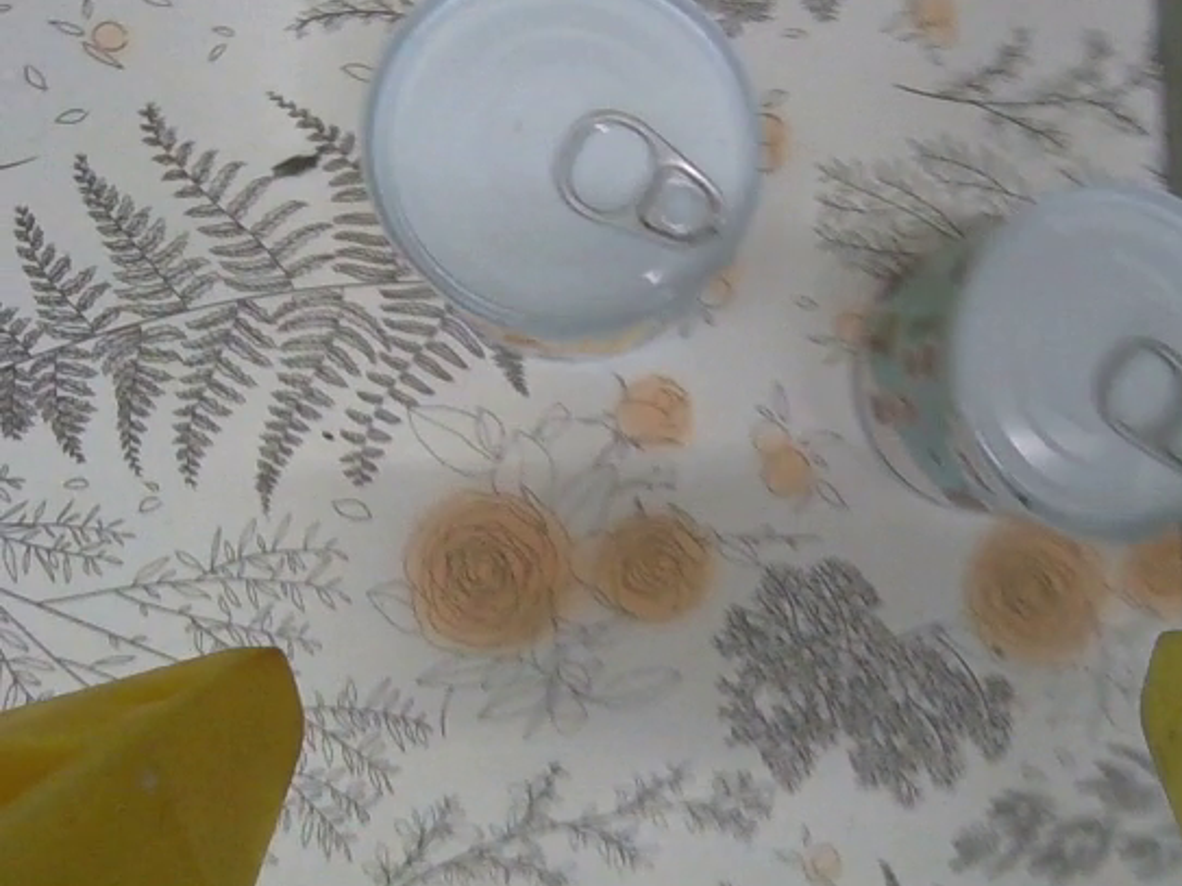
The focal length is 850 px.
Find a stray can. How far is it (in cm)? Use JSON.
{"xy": [562, 129], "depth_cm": 16.0}
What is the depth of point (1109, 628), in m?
0.236
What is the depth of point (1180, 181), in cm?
24.0
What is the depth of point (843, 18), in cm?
23.4
